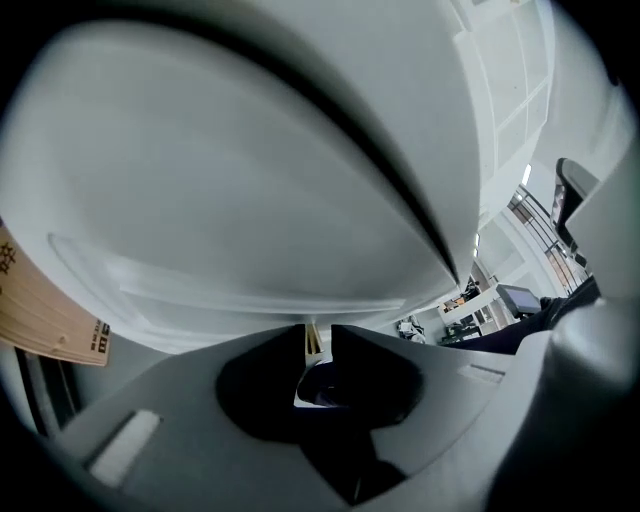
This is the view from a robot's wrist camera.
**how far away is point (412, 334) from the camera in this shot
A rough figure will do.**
4 ft

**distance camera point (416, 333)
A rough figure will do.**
4 ft

